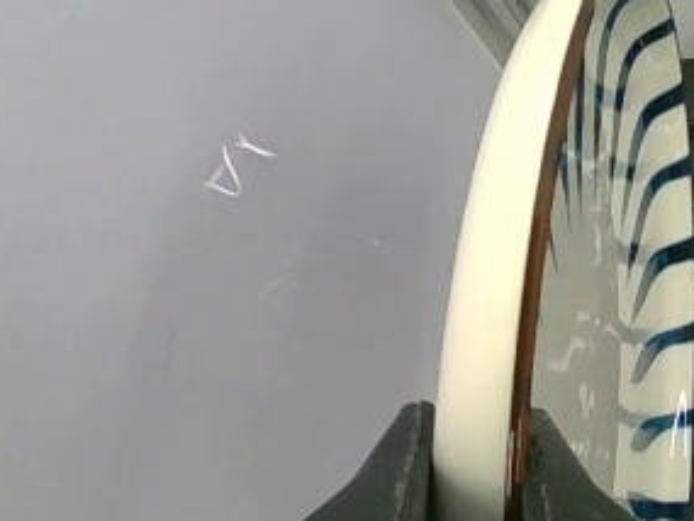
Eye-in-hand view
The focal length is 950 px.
Input: What depth does the camera see point (395, 346) at? No need to be exact. Say it as you would aloud.
Output: forty-seven centimetres
Input: Tell me the distance from the viewpoint to point (81, 273). No need to be exact. Say it as you would aloud.
Output: thirty-two centimetres
Input: From where this photo was taken, how far away is point (42, 213)? No need to be exact. Say it as you would aloud.
Output: thirty-one centimetres
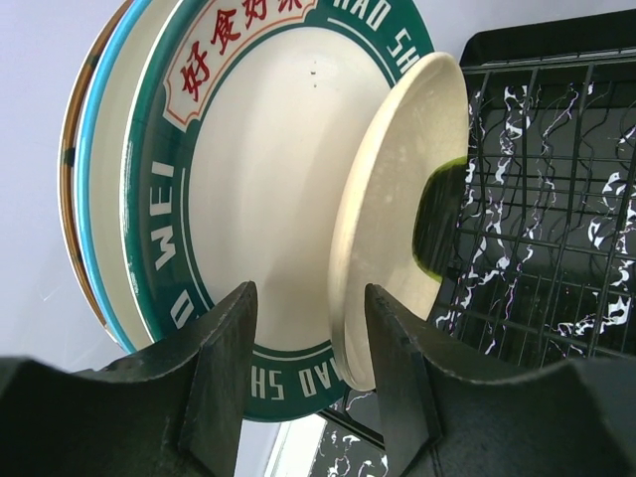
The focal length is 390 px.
Input: What depth does the camera see point (76, 187) at? No need to be exact. Say it as you would aloud.
Output: eleven centimetres
Input: Tell me the distance from the viewpoint to point (296, 173). No need to be exact. Say it as you would aloud.
Output: sixteen centimetres
Input: From where this photo was taken, how far away is point (573, 153)? No need to be exact. Say it as you would aloud.
Output: forty centimetres
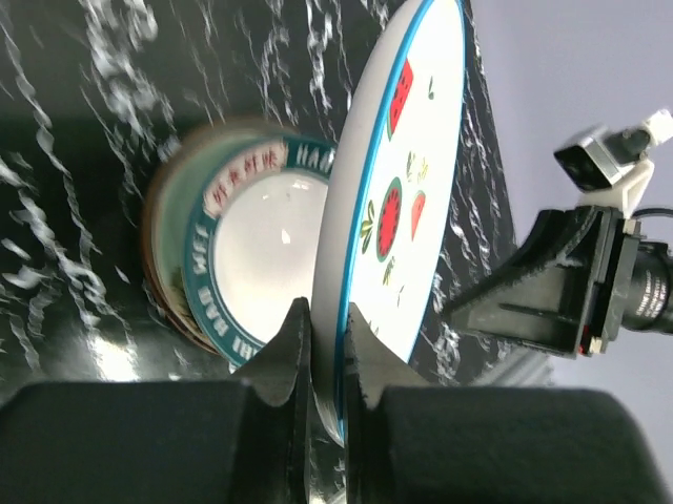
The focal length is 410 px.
Input: What depth does the camera see point (246, 366) at? No need to be exact. Say it as you would aloud.
Output: nine centimetres
Input: Tell me the distance from the viewpoint to point (224, 265). No need to be exact. Say it as you would aloud.
Output: thirty-one centimetres
Input: From where this photo was taken, how far away is point (192, 172)? No need to be exact. Say it as you would aloud.
Output: thirty-two centimetres
